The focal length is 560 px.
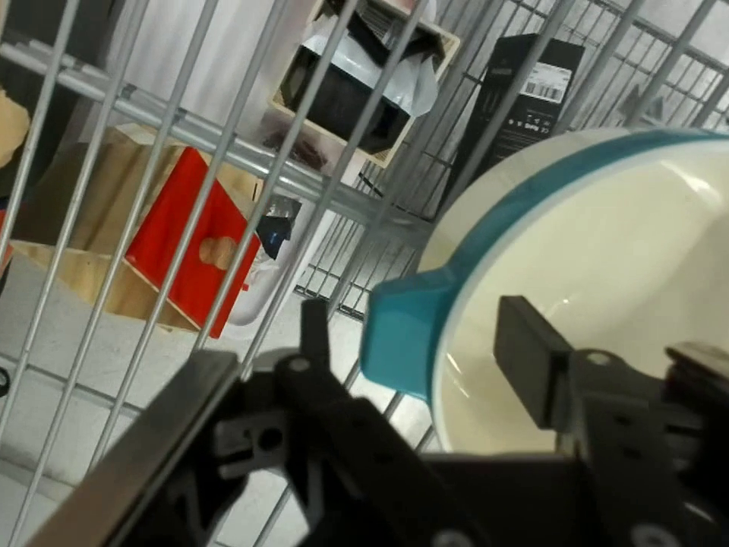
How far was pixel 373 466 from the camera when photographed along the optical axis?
88 millimetres

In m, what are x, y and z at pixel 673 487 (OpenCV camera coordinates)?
(0.044, 0.031, 0.084)

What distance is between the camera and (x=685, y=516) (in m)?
0.078

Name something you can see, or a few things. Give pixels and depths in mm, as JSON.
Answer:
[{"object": "bowl", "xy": [640, 259], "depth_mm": 207}]

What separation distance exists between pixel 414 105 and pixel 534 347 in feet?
1.396

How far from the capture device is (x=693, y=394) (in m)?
0.120

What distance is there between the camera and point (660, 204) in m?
0.192

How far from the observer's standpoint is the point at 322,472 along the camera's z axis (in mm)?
109

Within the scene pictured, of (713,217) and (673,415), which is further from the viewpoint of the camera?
(713,217)

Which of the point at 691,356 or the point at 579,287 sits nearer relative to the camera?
the point at 691,356

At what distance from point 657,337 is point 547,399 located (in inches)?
3.92

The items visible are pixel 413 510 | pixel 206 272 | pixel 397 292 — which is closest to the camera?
pixel 413 510

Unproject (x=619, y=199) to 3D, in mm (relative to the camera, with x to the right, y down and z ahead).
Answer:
(84, -24, 191)

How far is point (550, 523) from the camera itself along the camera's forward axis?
86mm

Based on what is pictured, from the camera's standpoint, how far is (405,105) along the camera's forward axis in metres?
0.527

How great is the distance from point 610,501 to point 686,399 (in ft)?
0.170

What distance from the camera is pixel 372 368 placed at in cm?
16.4
